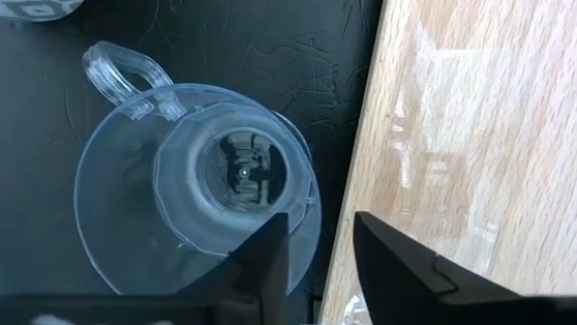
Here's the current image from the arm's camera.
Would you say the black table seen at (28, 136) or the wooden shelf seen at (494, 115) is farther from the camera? black table
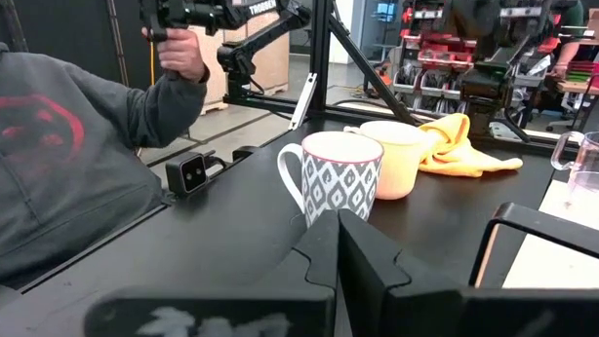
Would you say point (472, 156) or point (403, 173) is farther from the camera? point (472, 156)
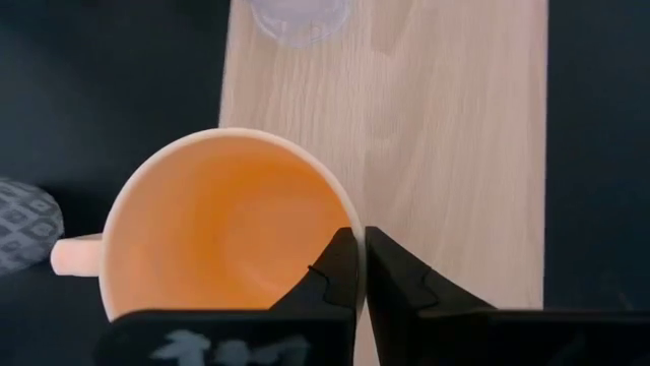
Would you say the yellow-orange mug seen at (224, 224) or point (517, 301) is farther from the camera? point (517, 301)
